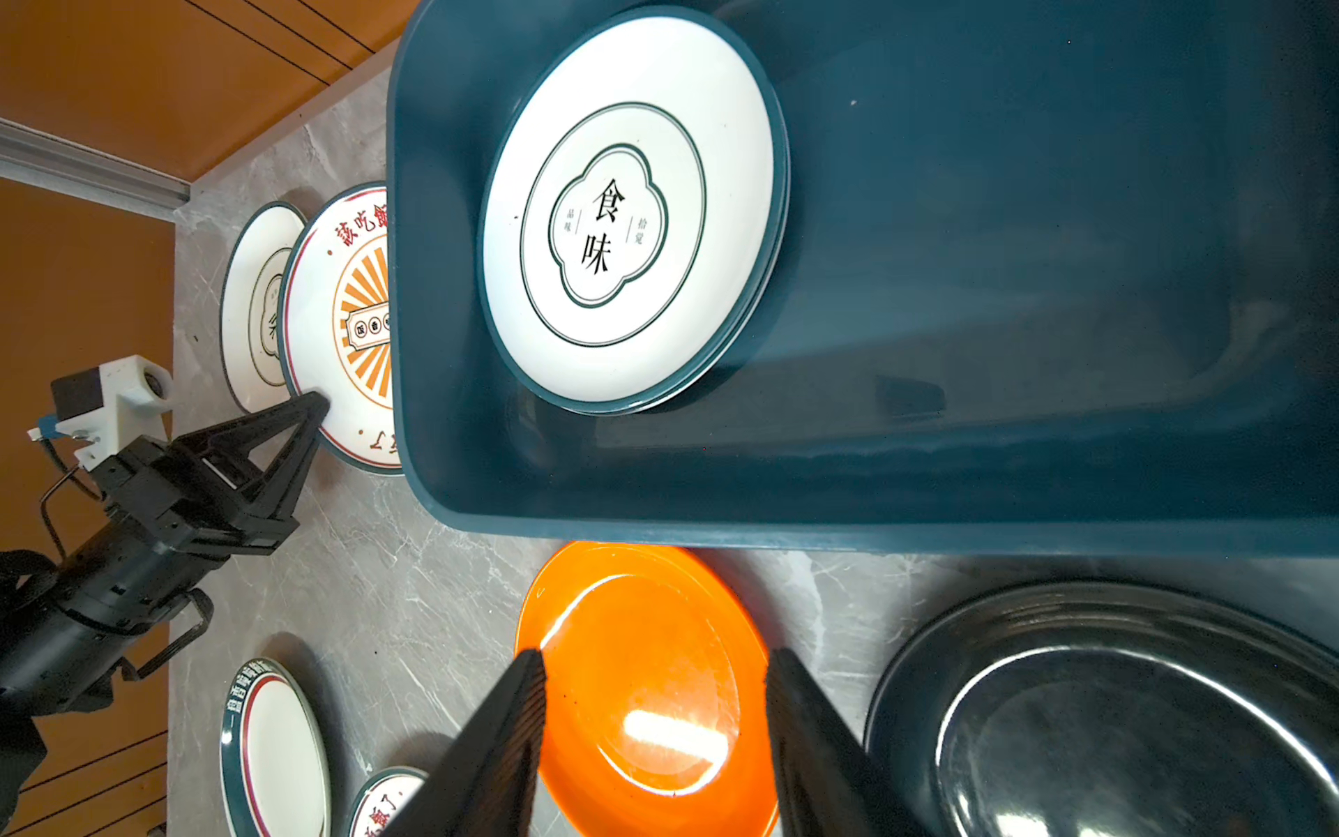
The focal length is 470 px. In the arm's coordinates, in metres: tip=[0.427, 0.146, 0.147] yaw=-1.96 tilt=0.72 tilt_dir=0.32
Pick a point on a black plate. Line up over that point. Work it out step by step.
Black plate: at (1076, 710)
Spot straight below the gripper: (794, 544)
Error right in the picture ~ 0.093 m
Error up in the picture ~ -0.042 m
Picture right, in the arm's axes = (cos(yaw), sin(yaw)) = (cos(-1.96), sin(-1.96)) = (-0.379, -0.925)
Picture up, in the arm's axes = (-sin(yaw), cos(yaw)) = (0.925, -0.379)
Move = error right * picture right + error up * picture up = 0.093 * (-0.379, -0.925) + (-0.042) * (0.925, -0.379) = (-0.074, -0.070) m
Goal = tip + move = (0.427, 0.146) + (-0.074, -0.070) = (0.353, 0.076) m
Distance to move = sqrt((-0.074)**2 + (-0.070)**2) = 0.102 m
Already lined up (within 0.02 m)? 0.102 >= 0.02, so no
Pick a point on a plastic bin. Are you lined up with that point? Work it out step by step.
Plastic bin: at (1034, 356)
Spot straight below the gripper: (794, 544)
Error right in the picture ~ 0.086 m
Error up in the picture ~ 0.071 m
Picture right, in the arm's axes = (cos(yaw), sin(yaw)) = (cos(-1.96), sin(-1.96)) = (-0.379, -0.925)
Picture up, in the arm's axes = (-sin(yaw), cos(yaw)) = (0.925, -0.379)
Move = error right * picture right + error up * picture up = 0.086 * (-0.379, -0.925) + 0.071 * (0.925, -0.379) = (0.033, -0.106) m
Goal = tip + move = (0.427, 0.146) + (0.033, -0.106) = (0.460, 0.040) m
Distance to move = sqrt(0.033**2 + (-0.106)**2) = 0.111 m
Lined up (within 0.02 m)? 0.111 >= 0.02, so no
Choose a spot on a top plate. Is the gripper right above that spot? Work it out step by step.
Top plate: at (639, 190)
Spot straight below the gripper: (794, 544)
Error right in the picture ~ -0.062 m
Error up in the picture ~ 0.152 m
Picture right, in the arm's axes = (cos(yaw), sin(yaw)) = (cos(-1.96), sin(-1.96)) = (-0.379, -0.925)
Picture up, in the arm's axes = (-sin(yaw), cos(yaw)) = (0.925, -0.379)
Move = error right * picture right + error up * picture up = -0.062 * (-0.379, -0.925) + 0.152 * (0.925, -0.379) = (0.164, 0.000) m
Goal = tip + move = (0.427, 0.146) + (0.164, 0.000) = (0.591, 0.146) m
Distance to move = sqrt(0.164**2 + 0.000**2) = 0.164 m
Lined up (within 0.02 m)? 0.164 >= 0.02, so no
